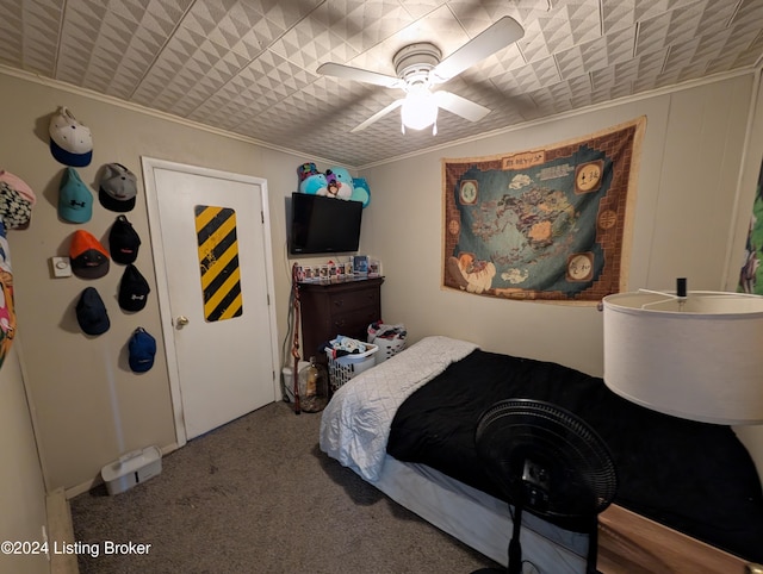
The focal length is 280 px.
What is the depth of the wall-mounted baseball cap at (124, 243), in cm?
176.0
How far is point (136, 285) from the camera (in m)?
1.818
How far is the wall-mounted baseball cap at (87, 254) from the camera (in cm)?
163.5
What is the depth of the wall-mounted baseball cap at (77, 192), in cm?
158.4
